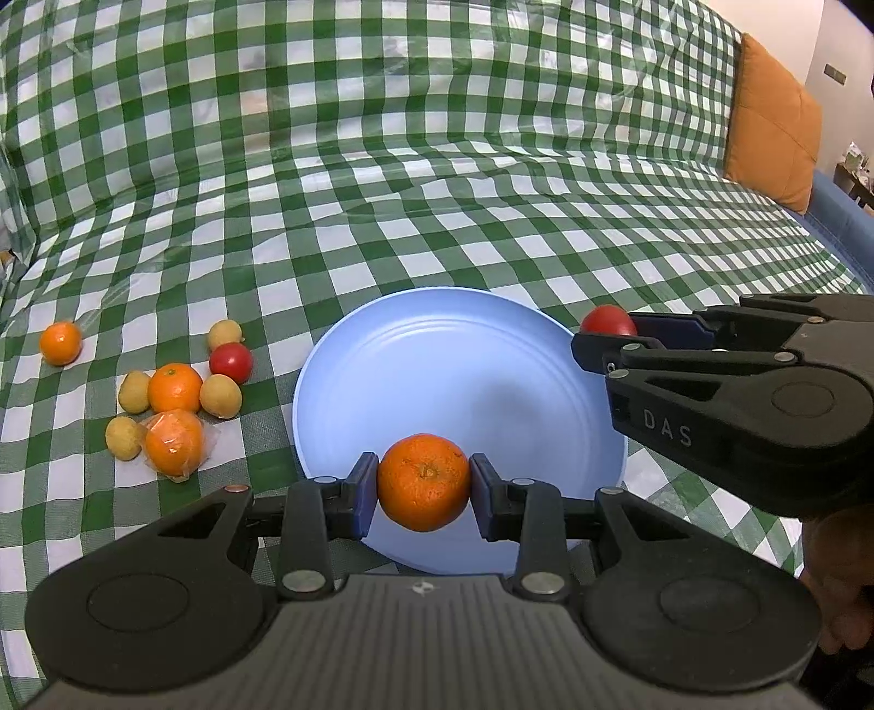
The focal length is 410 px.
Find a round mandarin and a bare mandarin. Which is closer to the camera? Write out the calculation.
Round mandarin: at (424, 482), depth: about 13.2 cm
Bare mandarin: at (175, 388), depth: about 21.3 cm
Depths: 13.2 < 21.3
Closer to the camera: round mandarin
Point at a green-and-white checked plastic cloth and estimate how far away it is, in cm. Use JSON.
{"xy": [437, 191], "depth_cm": 41.3}
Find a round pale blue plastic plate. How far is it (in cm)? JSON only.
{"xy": [437, 361], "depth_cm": 27.1}
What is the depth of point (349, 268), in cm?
32.4
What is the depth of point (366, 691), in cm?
3.7
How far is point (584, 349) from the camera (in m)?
0.17
